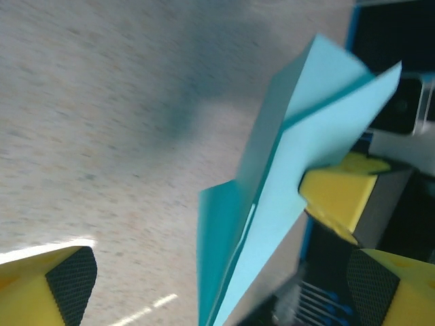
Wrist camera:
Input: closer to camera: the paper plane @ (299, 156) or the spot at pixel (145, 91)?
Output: paper plane @ (299, 156)
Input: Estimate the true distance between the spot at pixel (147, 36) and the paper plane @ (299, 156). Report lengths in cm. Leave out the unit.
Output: 14.4
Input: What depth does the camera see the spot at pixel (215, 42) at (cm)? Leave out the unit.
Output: 26.1
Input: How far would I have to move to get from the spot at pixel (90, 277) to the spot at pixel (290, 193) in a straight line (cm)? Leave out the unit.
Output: 10.8
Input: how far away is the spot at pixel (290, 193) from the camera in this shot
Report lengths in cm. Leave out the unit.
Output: 15.3
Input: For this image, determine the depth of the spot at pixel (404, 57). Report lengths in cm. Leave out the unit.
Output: 61.7
